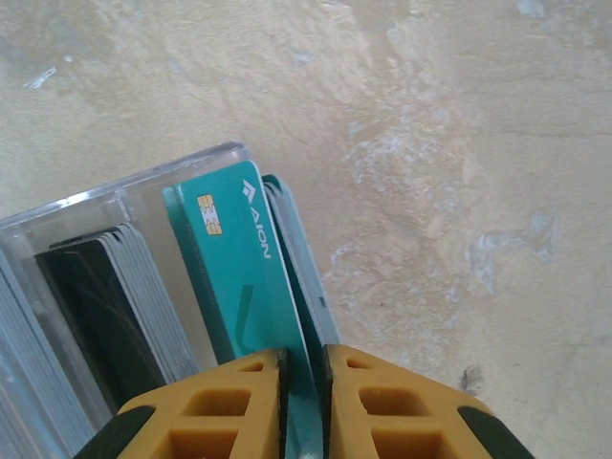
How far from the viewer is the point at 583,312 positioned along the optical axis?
0.21 meters

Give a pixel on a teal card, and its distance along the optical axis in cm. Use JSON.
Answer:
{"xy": [234, 258], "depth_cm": 9.6}

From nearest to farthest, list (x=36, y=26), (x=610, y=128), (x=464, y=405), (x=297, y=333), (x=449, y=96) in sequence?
(x=464, y=405), (x=297, y=333), (x=36, y=26), (x=449, y=96), (x=610, y=128)

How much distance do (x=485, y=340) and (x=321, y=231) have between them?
0.361 feet

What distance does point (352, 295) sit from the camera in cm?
17.8

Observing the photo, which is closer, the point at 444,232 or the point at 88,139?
the point at 88,139

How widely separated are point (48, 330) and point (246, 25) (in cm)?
13.0

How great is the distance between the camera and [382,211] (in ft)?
0.58

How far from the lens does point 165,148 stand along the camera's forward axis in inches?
5.94

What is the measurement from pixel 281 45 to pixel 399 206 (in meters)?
0.09

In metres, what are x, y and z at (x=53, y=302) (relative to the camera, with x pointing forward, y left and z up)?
(0.105, 0.070, -0.021)

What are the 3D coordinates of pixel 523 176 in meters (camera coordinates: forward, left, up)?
(0.192, -0.113, 0.026)

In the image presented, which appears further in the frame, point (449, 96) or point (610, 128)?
point (610, 128)

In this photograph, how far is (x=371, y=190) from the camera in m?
0.17

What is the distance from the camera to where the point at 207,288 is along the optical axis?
0.11 metres

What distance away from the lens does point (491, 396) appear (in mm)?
205

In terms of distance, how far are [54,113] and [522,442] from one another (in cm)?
28.5

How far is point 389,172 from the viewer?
175mm
